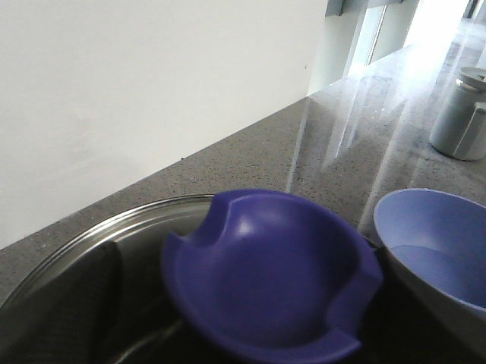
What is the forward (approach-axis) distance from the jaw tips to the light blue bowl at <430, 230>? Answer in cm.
Approximately 25.0 centimeters.

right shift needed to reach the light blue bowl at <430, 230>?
Yep.

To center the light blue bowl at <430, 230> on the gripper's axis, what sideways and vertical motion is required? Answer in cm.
20.2 centimeters right, then 13.2 centimeters down.

